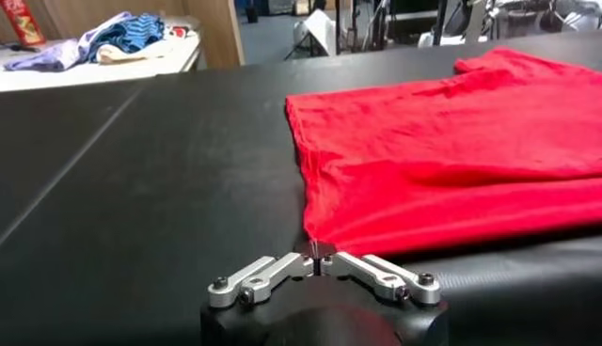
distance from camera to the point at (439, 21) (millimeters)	2204
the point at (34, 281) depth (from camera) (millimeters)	233
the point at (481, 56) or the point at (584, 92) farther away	point at (481, 56)
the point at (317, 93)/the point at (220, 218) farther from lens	point at (317, 93)
